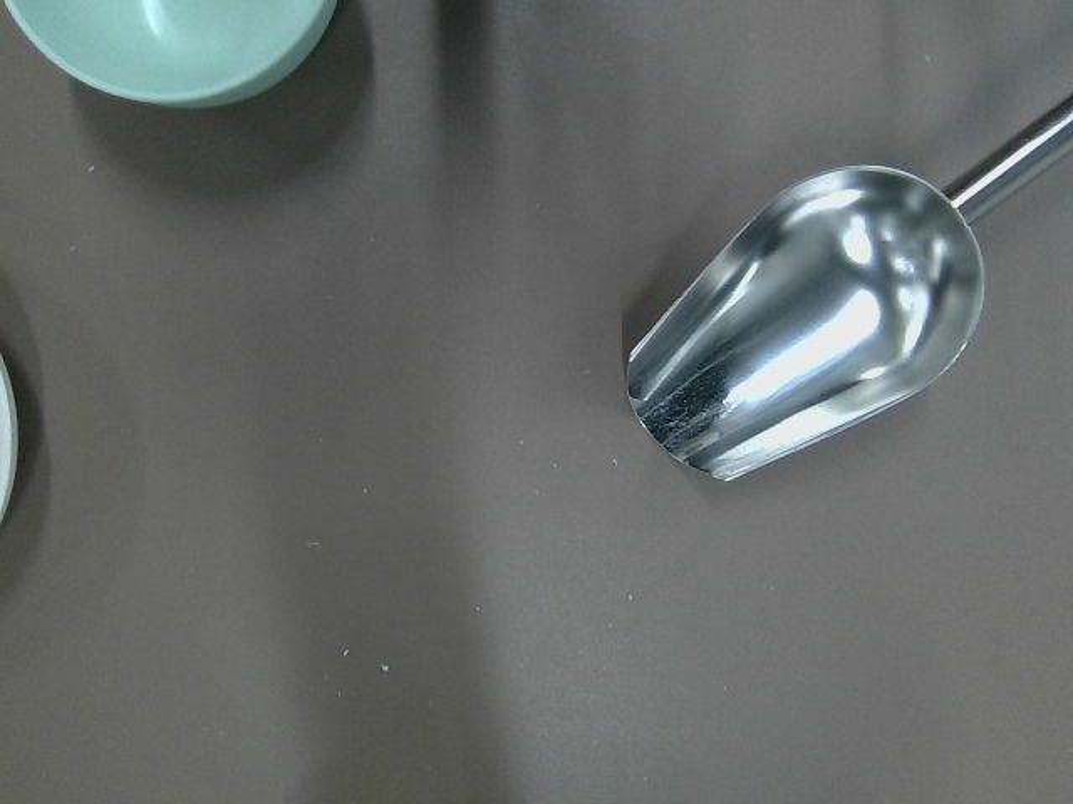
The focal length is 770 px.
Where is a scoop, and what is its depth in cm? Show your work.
Position in the image: (840, 302)
Endpoints: (815, 178), (921, 390)
Apparent size = √((921 - 815)² + (390 - 178)²) = 237 px
Real size ≈ 9.6 cm
Depth = focal length · real size / apparent size = 770 · 9.6 / 237 = 31.2 cm
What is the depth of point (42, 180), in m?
0.347
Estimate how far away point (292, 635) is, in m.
0.358
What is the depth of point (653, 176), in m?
0.345
